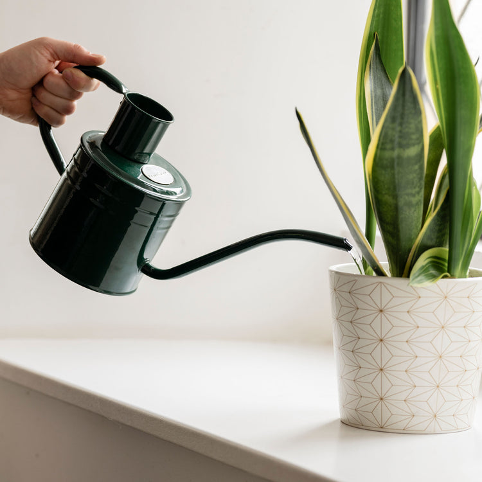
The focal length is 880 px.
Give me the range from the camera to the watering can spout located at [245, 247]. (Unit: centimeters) 95.8 cm
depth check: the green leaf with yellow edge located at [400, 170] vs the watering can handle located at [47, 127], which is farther the watering can handle
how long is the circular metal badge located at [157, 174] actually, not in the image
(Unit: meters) 0.039 m
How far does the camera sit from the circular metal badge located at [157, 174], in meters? 0.993 m
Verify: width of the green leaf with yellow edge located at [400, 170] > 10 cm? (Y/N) N
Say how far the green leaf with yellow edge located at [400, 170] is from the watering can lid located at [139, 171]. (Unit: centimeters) 28.6 cm
